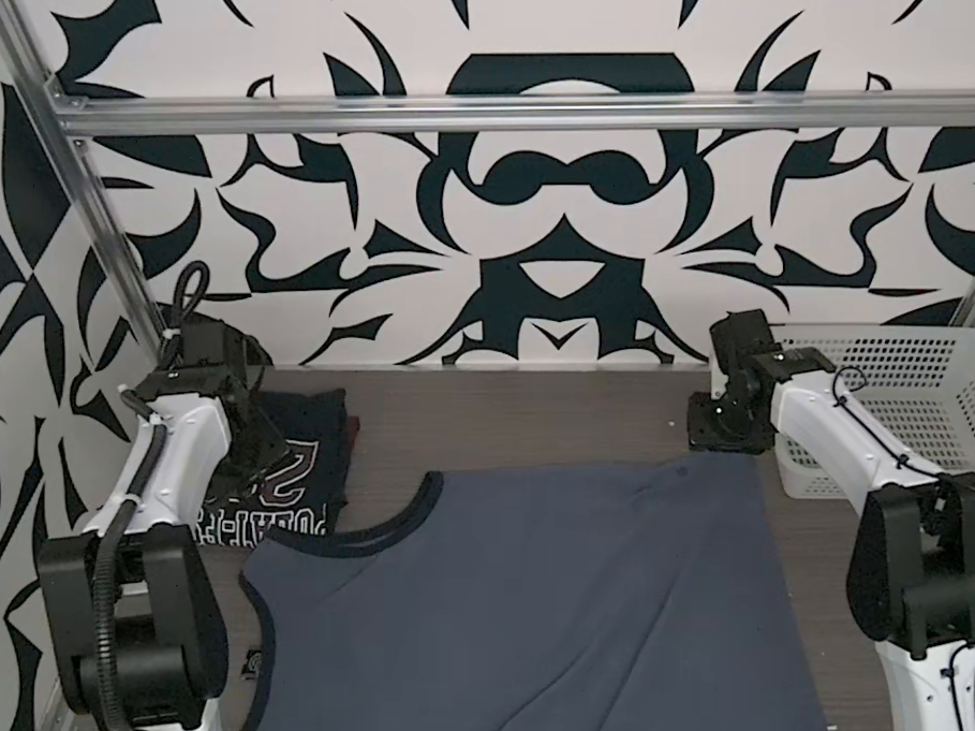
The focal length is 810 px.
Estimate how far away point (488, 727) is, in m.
0.868
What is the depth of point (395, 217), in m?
1.087
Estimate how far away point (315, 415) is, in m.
1.122
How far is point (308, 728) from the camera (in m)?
0.874
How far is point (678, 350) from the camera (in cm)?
126.0
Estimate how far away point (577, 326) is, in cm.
122.5
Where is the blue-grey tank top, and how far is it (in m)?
(633, 654), 0.929 m
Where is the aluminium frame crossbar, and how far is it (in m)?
(441, 112), 0.973 m
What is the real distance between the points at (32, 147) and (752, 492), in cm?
98.5
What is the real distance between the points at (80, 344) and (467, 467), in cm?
52.3
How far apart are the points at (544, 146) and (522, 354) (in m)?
0.345
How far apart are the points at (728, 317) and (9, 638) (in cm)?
86.6
